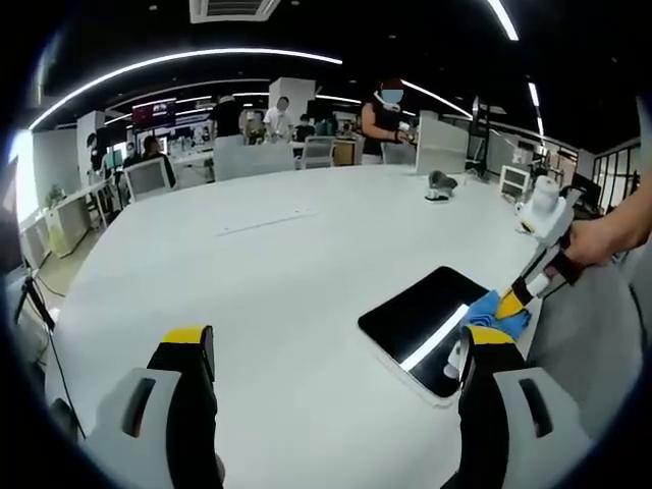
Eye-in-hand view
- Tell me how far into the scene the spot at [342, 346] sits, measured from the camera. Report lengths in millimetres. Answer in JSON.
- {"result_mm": 240}
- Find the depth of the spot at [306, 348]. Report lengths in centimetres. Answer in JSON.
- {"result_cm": 23.5}
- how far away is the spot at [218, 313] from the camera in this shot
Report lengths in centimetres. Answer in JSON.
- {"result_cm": 27.1}
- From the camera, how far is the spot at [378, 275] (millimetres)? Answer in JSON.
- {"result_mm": 365}
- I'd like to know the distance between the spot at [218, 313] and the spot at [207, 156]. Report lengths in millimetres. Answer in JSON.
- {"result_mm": 2965}
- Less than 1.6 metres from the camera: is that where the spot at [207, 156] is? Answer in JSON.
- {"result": false}
